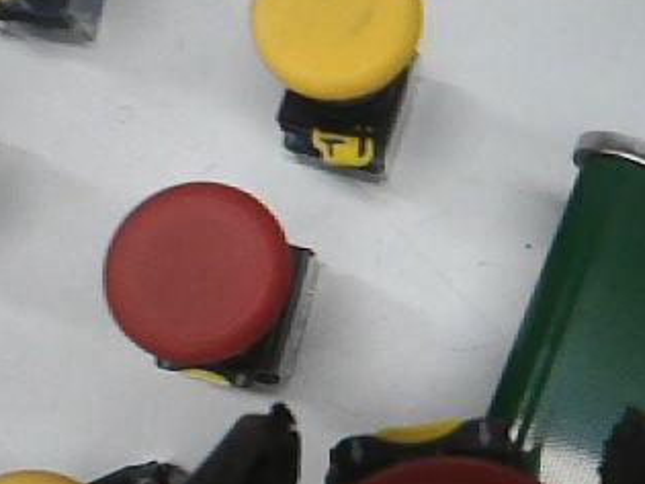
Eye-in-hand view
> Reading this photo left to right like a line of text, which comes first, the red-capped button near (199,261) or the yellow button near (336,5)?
the red-capped button
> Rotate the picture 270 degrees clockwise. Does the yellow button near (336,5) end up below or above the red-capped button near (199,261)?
above
